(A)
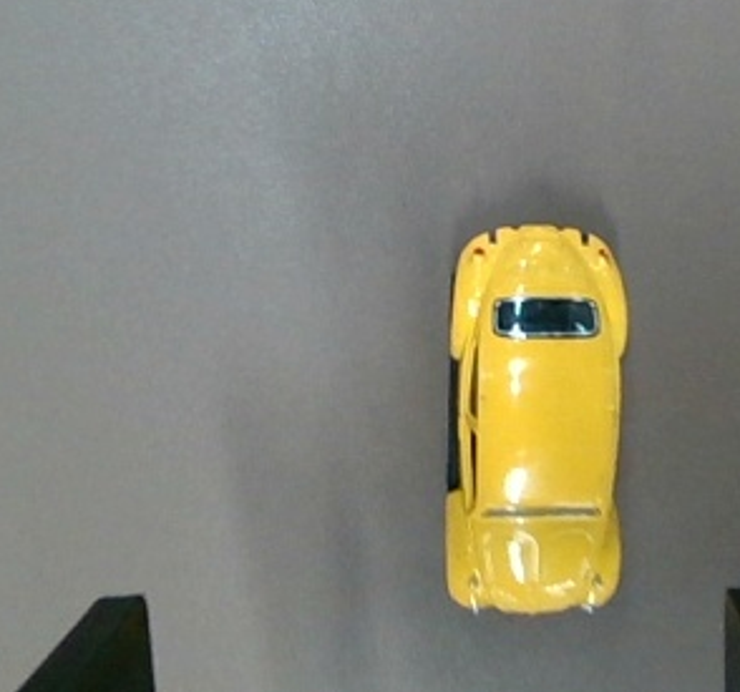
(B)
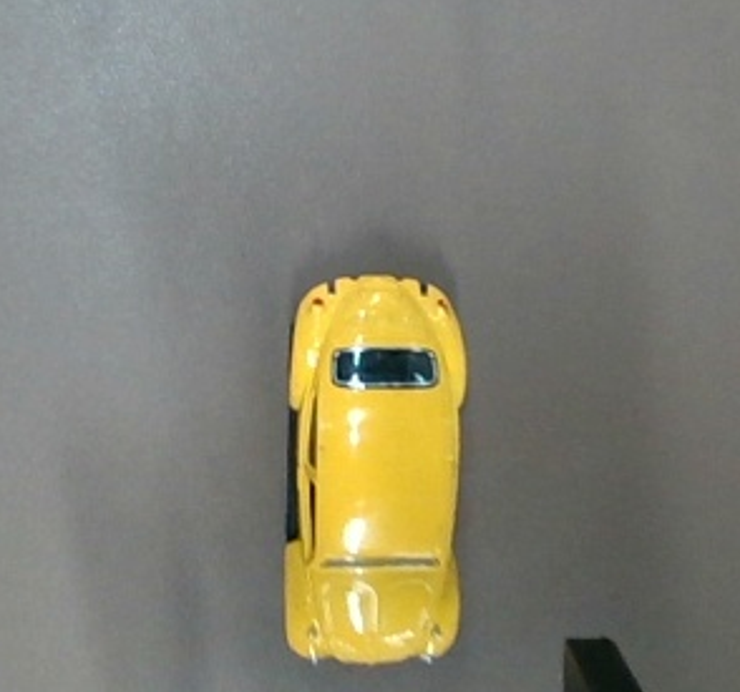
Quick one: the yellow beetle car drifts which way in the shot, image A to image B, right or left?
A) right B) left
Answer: B
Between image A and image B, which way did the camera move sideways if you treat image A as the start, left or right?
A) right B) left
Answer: A
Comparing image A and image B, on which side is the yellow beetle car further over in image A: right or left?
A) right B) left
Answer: A
